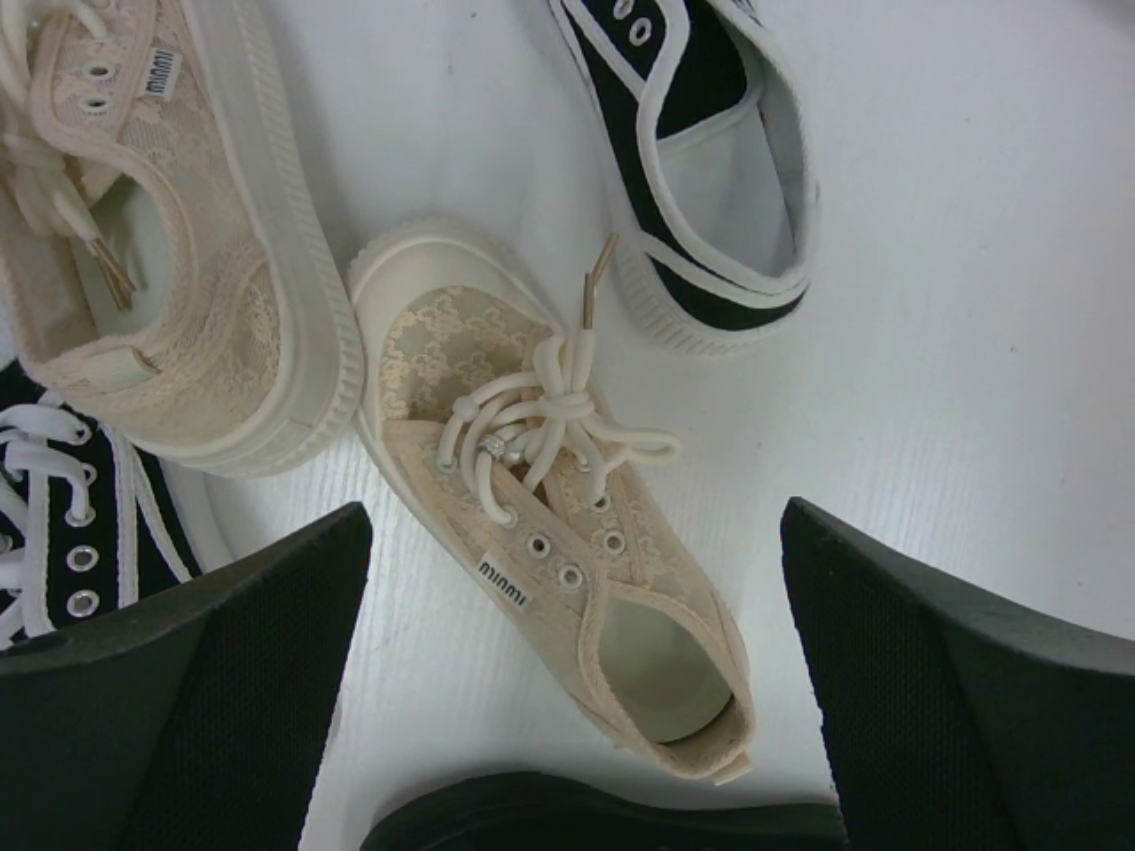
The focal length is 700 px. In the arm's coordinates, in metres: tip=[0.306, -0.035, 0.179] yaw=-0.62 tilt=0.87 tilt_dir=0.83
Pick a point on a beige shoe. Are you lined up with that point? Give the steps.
Beige shoe: at (486, 426)
Spot straight below the gripper: (534, 474)
Offset right in the picture ≈ -0.017 m
Offset up in the picture ≈ 0.016 m
Picture right, in the arm's axes = (cos(yaw), sin(yaw)) = (cos(-0.62), sin(-0.62)) = (0.814, -0.581)
Picture up, in the arm's axes = (-sin(yaw), cos(yaw)) = (0.581, 0.814)
Move = offset right × picture right + offset up × picture up = -0.017 × (0.814, -0.581) + 0.016 × (0.581, 0.814) = (-0.005, 0.023) m
Target = tip + move = (0.306, -0.035) + (-0.005, 0.023) = (0.301, -0.012) m
Length of the move = √((-0.005)² + 0.023²) = 0.024 m
Lined up (within 0.02 m)? 0.024 ≥ 0.02, so no
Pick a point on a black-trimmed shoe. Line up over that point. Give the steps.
Black-trimmed shoe: at (712, 185)
Spot straight below the gripper: (534, 474)
Offset right in the picture ≈ 0.079 m
Offset up in the picture ≈ 0.118 m
Picture right, in the arm's axes = (cos(yaw), sin(yaw)) = (cos(-0.62), sin(-0.62)) = (0.814, -0.581)
Picture up, in the arm's axes = (-sin(yaw), cos(yaw)) = (0.581, 0.814)
Move = offset right × picture right + offset up × picture up = 0.079 × (0.814, -0.581) + 0.118 × (0.581, 0.814) = (0.133, 0.050) m
Target = tip + move = (0.306, -0.035) + (0.133, 0.050) = (0.439, 0.015) m
Length of the move = √(0.133² + 0.050²) = 0.142 m
Lined up before the move (within 0.02 m)? 0.142 ≥ 0.02, so no
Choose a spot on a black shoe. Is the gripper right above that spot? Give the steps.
Black shoe: at (529, 811)
Spot straight below the gripper: (534, 474)
Offset right in the picture ≈ 0.000 m
Offset up in the picture ≈ -0.153 m
Picture right, in the arm's axes = (cos(yaw), sin(yaw)) = (cos(-0.62), sin(-0.62)) = (0.814, -0.581)
Picture up, in the arm's axes = (-sin(yaw), cos(yaw)) = (0.581, 0.814)
Move = offset right × picture right + offset up × picture up = 0.000 × (0.814, -0.581) + (-0.153) × (0.581, 0.814) = (-0.089, -0.125) m
Target = tip + move = (0.306, -0.035) + (-0.089, -0.125) = (0.217, -0.160) m
Length of the move = √((-0.089)² + (-0.125)²) = 0.153 m
Lined up (within 0.02 m)? 0.153 ≥ 0.02, so no
